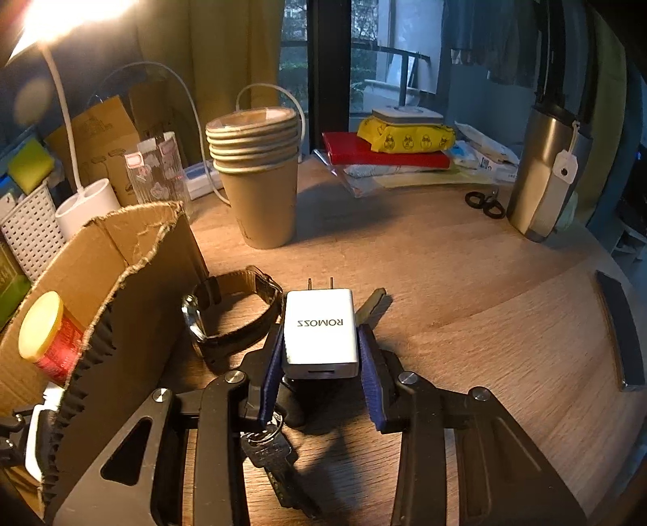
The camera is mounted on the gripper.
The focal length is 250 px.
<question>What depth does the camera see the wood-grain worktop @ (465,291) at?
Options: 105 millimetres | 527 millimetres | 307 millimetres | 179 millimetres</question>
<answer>179 millimetres</answer>
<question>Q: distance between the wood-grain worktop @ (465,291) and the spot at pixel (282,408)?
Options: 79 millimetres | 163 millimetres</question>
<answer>163 millimetres</answer>
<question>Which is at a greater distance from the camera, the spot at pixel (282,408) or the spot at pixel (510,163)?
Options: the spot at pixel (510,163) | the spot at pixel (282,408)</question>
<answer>the spot at pixel (510,163)</answer>
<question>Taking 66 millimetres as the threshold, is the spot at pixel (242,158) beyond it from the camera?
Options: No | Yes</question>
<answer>Yes</answer>
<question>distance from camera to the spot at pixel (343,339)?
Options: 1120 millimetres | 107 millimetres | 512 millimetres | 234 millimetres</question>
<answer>107 millimetres</answer>
